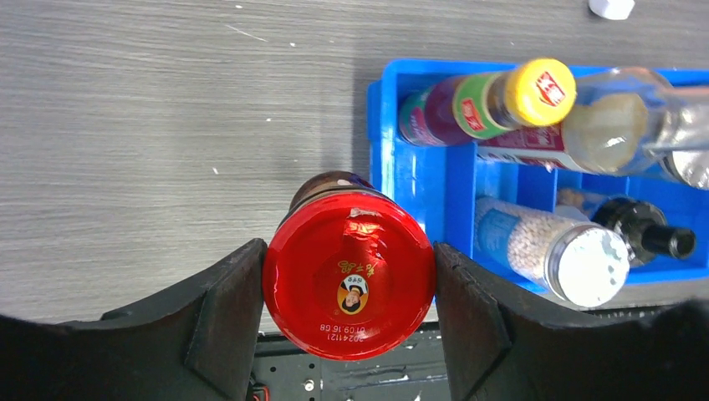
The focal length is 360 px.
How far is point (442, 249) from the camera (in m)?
0.126
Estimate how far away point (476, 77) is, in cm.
22.4
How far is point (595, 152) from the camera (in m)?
0.212
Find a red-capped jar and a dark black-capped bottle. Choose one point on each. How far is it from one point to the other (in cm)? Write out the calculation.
Red-capped jar: at (350, 266), depth ≈ 13.2 cm
Dark black-capped bottle: at (634, 217), depth ≈ 29.5 cm
Difference across the image ≈ 23.2 cm
Depth difference = 29.5 - 13.2 = 16.3 cm
Distance = √(difference across the image² + depth difference²) = √(23.2² + 16.3²) = 28.4 cm
